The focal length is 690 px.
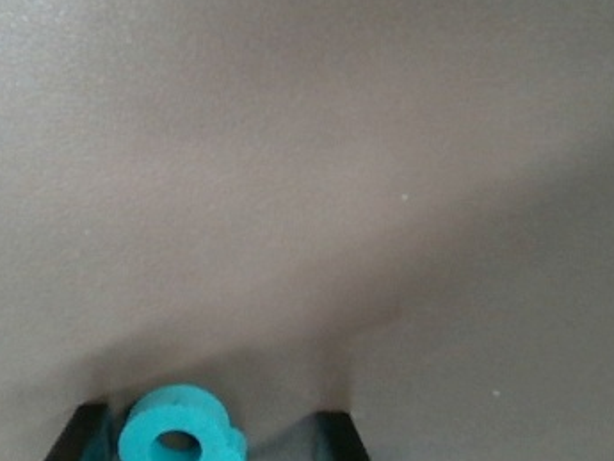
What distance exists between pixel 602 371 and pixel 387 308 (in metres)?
0.049

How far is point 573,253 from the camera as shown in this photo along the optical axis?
14.2 centimetres

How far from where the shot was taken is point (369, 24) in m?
0.126

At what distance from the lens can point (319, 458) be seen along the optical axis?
5.96 inches

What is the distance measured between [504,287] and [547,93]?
4.0 cm

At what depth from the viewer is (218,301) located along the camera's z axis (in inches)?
5.69

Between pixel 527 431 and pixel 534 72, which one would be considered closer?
pixel 534 72

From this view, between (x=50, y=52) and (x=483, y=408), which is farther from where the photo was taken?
(x=483, y=408)

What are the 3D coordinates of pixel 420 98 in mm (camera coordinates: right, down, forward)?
(21, -25, 131)

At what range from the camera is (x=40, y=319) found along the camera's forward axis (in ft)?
0.476

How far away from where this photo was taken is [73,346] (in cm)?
14.7

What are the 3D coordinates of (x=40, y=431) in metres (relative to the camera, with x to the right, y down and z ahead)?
(-0.061, 0.046, 0.155)

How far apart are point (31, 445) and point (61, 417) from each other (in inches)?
0.43

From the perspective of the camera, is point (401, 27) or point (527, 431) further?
point (527, 431)

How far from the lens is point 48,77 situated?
0.128m

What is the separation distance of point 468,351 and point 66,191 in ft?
0.295

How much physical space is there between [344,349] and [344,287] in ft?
0.047

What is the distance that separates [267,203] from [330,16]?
38 mm

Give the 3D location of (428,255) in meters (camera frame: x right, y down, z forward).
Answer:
(0.024, 0.005, 0.142)

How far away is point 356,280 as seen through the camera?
143 millimetres

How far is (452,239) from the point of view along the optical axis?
141 millimetres
